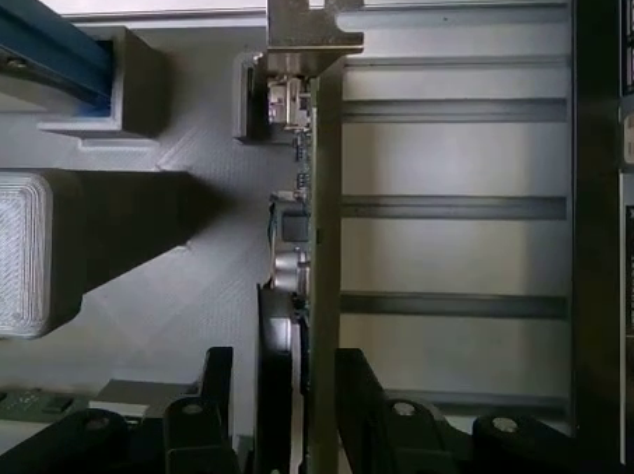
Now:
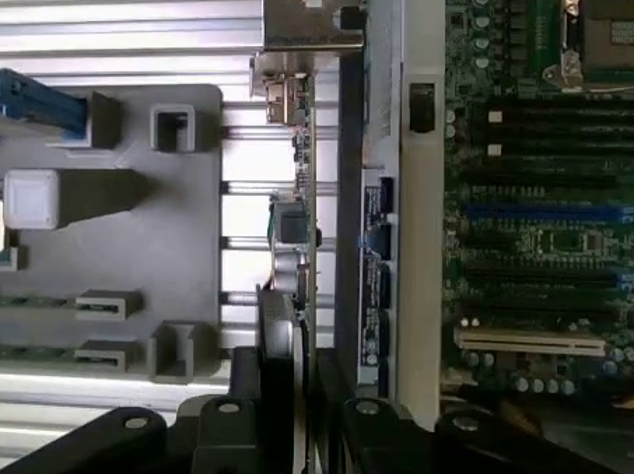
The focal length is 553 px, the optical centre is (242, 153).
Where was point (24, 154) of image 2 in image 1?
[2, 143]
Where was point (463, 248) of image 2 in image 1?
out of view
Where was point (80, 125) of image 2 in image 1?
[103, 90]
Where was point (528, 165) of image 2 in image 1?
out of view
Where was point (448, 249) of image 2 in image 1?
out of view
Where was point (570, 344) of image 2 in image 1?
out of view
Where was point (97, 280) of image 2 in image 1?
[126, 363]
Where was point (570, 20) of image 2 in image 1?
out of view
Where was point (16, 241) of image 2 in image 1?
out of view
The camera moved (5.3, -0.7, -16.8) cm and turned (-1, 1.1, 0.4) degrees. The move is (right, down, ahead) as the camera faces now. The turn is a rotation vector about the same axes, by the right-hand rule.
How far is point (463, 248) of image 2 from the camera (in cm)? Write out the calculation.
Same point in image 1: out of view, so can't triangulate
Depth by eye ≈ 35.7 cm
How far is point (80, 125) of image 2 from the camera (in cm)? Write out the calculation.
Same point in image 1: (103, 90)
Lens distortion: small
With the camera's turn undone = (103, 90) rotated by (1, -1.1, -0.4) degrees = (91, 81)
Shift in y = 81 - 125 = -44 px
Pixels from centre = 81 - 153 = -72 px
Depth = (focal length · move down - pixels from centre · move ahead) / shift = (553 · (-0.7) - (-72) · (-16.8)) / (-44) = (-387.1 - 1209.6) / (-44) = -1596.7 / (-44) = 36.3 cm
